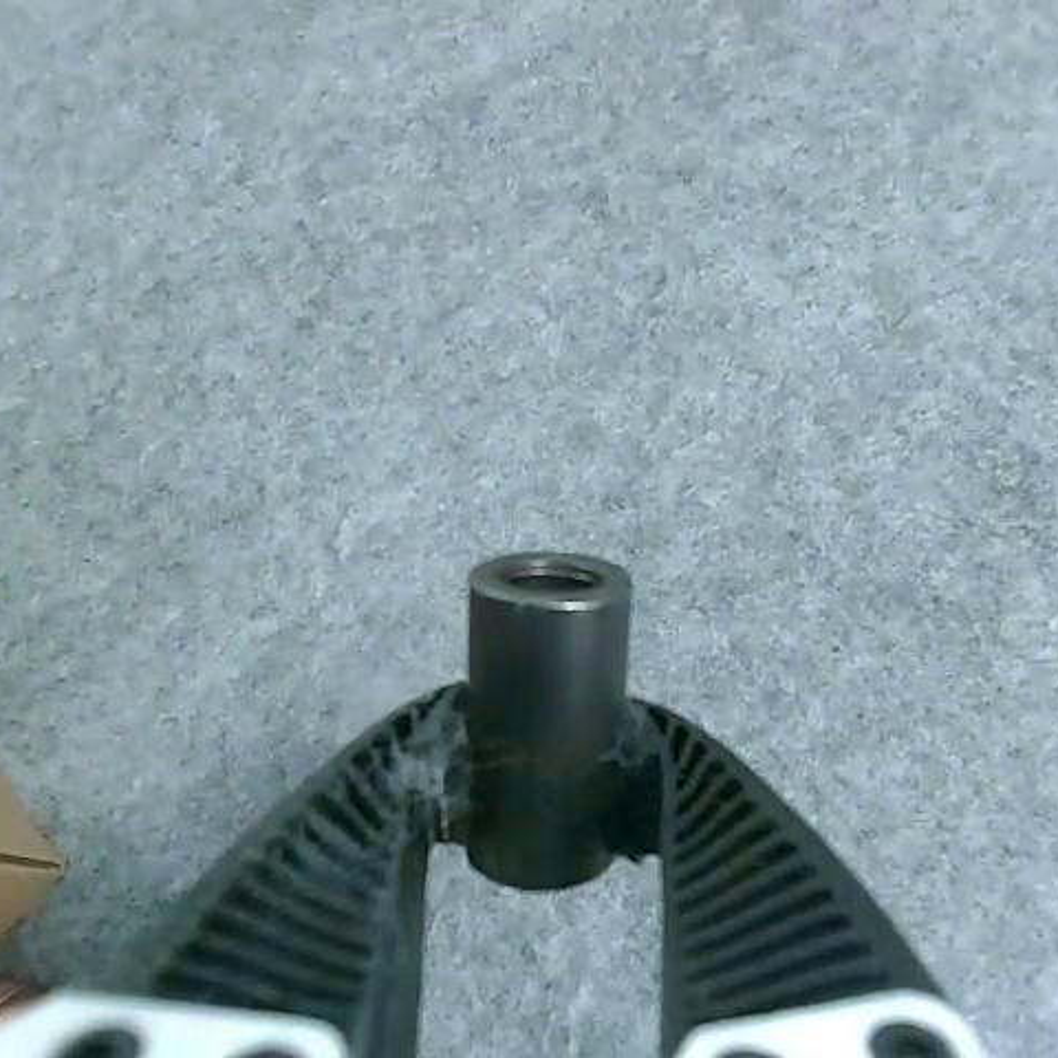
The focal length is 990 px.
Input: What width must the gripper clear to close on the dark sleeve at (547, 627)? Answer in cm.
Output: about 1.8 centimetres
